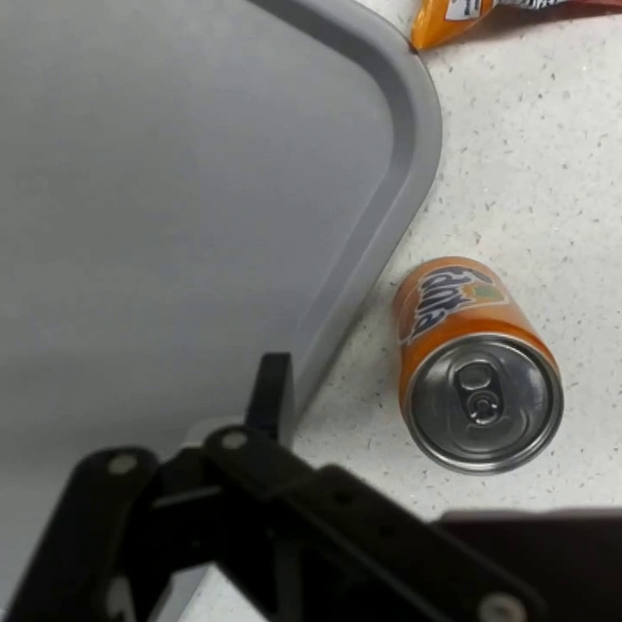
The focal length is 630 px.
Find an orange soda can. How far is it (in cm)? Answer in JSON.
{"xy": [482, 398], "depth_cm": 21.3}
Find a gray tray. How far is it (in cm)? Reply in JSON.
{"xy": [110, 182], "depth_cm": 29.9}
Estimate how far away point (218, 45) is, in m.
0.278
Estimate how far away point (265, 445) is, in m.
0.109
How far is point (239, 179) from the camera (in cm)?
29.6
